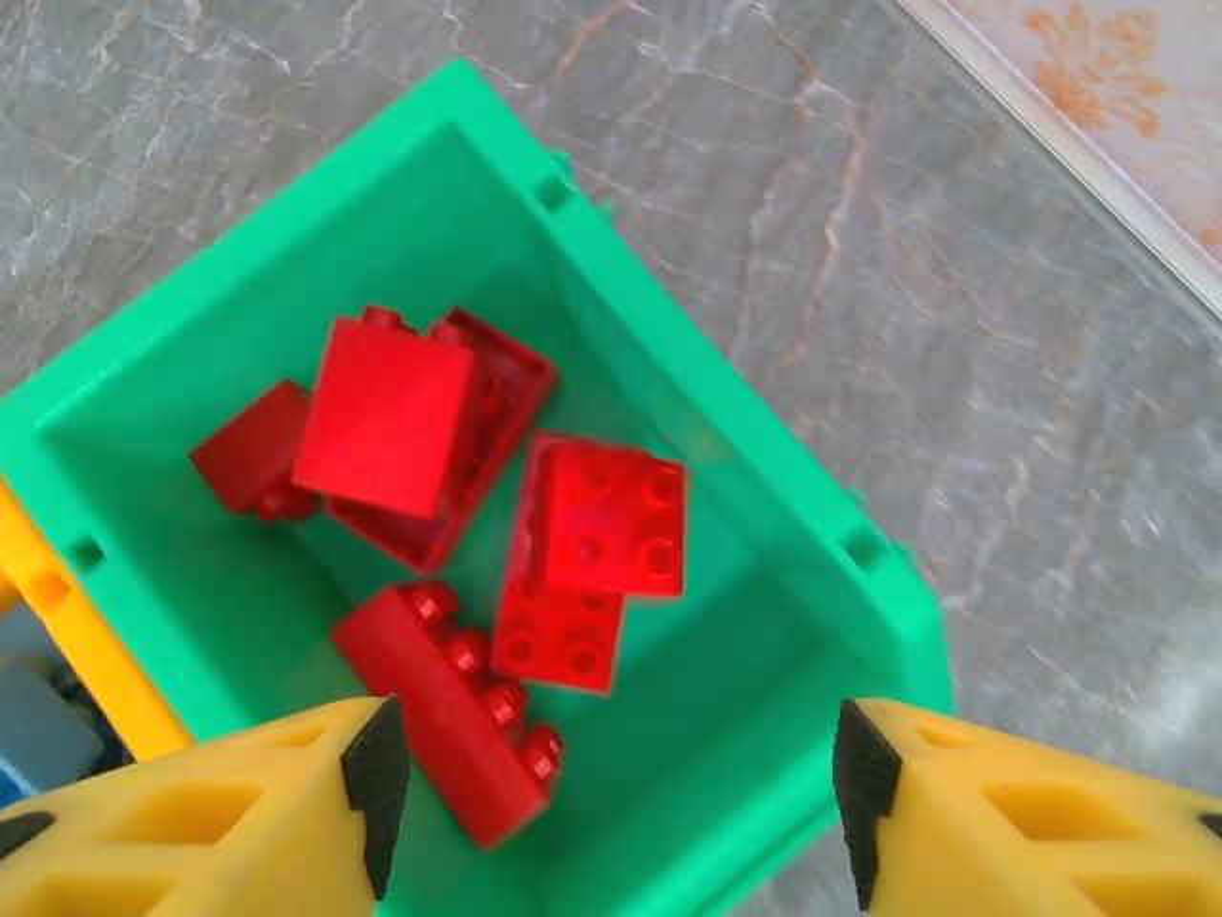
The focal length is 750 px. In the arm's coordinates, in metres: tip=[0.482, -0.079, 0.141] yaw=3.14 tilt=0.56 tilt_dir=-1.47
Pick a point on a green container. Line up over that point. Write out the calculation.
Green container: pixel (764, 459)
Where the gripper would land: (647, 622)
Gap right in the picture: about 0.024 m
Gap up in the picture: about 0.039 m
Picture right, in the arm's axes = (cos(yaw), sin(yaw)) = (cos(3.14), sin(3.14)) = (-1.000, 0.002)
Picture up, in the arm's axes = (-sin(yaw), cos(yaw)) = (-0.002, -1.000)
Move = gap right * picture right + gap up * picture up = 0.024 * (-1.000, 0.002) + 0.039 * (-0.002, -1.000) = (-0.024, -0.039) m
New position = tip + move = (0.482, -0.079) + (-0.024, -0.039) = (0.458, -0.118) m
Length of the move = sqrt((-0.024)^2 + (-0.039)^2) = 0.046 m
Lined up before moving (within 0.02 m)? 0.046 >= 0.02, so no
